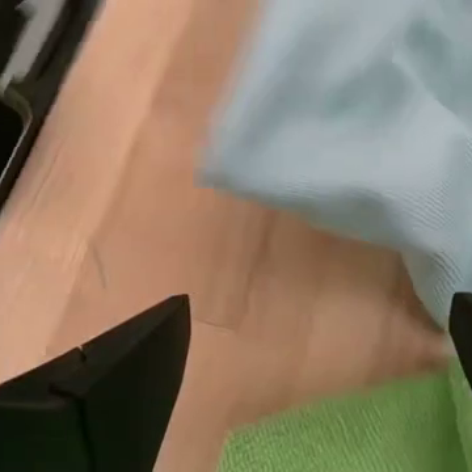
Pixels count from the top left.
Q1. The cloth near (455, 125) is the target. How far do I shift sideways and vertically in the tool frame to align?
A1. right by 53 mm / up by 41 mm

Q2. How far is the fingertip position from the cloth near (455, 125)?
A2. roughly 91 mm

